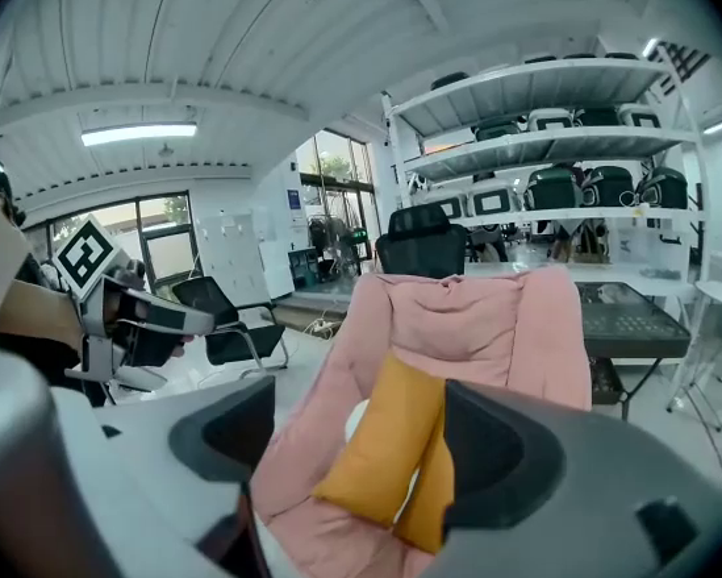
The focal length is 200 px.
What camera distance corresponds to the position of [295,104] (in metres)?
1.920

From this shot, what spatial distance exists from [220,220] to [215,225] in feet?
0.416

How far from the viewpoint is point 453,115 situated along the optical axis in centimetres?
114.6

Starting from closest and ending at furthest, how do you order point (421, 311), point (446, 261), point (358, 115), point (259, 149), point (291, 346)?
point (421, 311) → point (446, 261) → point (291, 346) → point (259, 149) → point (358, 115)

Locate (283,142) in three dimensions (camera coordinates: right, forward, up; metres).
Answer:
(-1.244, 2.630, 2.356)

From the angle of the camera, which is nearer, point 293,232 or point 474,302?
point 474,302

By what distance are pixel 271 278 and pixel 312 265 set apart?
3.585 feet

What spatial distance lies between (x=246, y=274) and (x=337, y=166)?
4442 mm

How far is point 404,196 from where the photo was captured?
124.5 cm

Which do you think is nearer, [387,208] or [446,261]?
[446,261]

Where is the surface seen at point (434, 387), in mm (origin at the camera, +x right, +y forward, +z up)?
(176, 436, -236)

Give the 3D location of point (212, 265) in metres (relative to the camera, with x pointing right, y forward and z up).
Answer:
(-2.358, 2.694, 0.366)

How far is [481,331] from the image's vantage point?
472 mm

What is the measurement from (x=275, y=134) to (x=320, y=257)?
2.720 metres

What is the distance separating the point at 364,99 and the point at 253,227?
266.9cm

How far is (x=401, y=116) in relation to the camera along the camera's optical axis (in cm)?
115.3

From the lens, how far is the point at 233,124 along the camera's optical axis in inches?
75.00

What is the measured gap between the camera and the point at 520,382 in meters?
0.361

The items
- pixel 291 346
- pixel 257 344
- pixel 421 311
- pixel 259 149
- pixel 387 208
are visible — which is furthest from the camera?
pixel 387 208

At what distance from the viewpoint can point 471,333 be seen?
485mm

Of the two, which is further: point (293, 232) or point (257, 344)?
point (293, 232)

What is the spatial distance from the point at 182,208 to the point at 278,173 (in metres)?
2.174

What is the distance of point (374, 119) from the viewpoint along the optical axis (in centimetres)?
530.2
